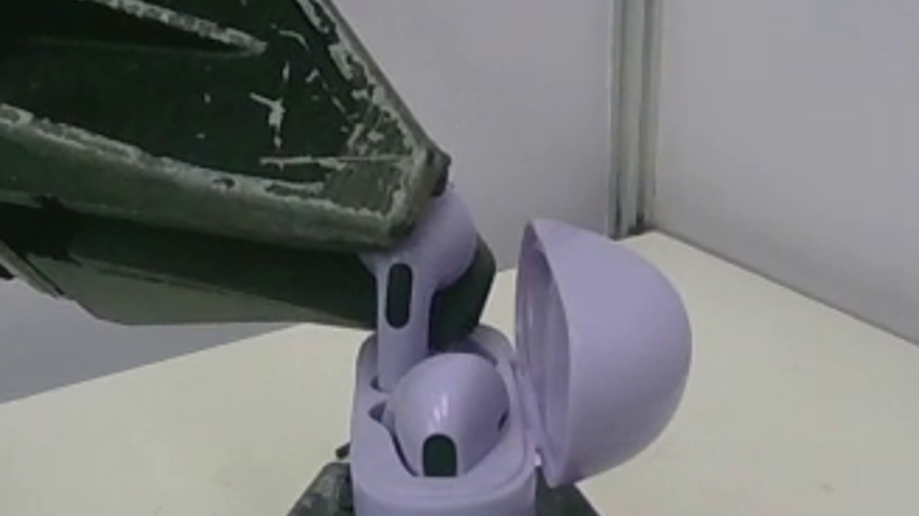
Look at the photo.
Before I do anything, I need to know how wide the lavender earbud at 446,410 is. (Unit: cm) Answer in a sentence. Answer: That'd be about 1.3 centimetres.
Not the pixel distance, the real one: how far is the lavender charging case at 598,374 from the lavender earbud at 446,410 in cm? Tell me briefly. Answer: About 1.6 centimetres apart.
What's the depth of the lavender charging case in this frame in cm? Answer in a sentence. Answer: I'd estimate 11.0 centimetres.
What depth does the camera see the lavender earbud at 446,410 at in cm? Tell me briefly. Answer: 11.4 centimetres from the camera.
